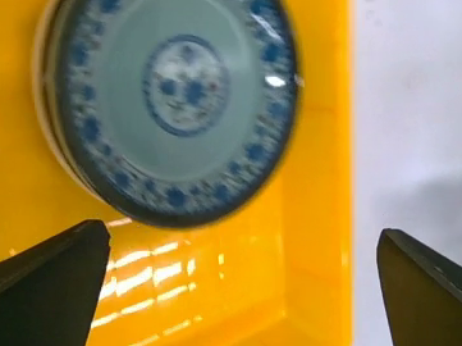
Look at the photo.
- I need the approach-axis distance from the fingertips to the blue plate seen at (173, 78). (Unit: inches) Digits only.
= 4.9
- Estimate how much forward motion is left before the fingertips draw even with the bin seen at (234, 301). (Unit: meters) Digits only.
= 0.082
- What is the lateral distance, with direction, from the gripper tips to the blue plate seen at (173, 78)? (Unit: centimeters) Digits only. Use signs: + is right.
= -4.0
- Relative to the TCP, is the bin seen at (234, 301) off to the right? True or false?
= false
